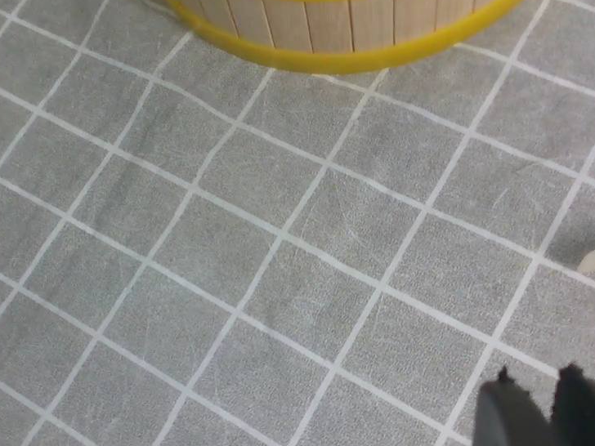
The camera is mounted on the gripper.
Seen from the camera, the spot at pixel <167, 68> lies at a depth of 369 millimetres.
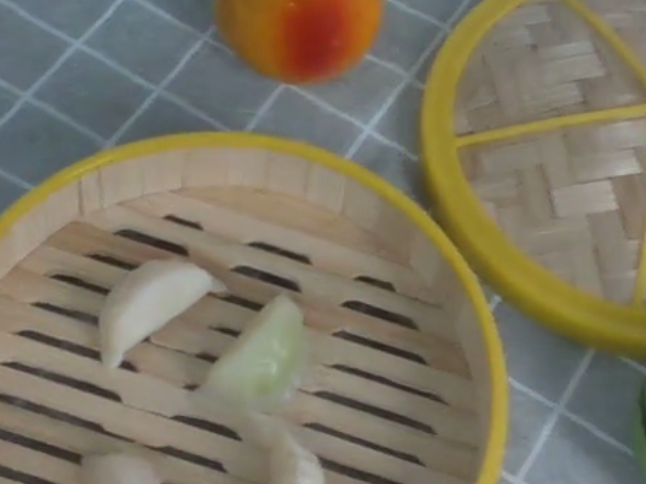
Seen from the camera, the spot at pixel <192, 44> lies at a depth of 636 millimetres.
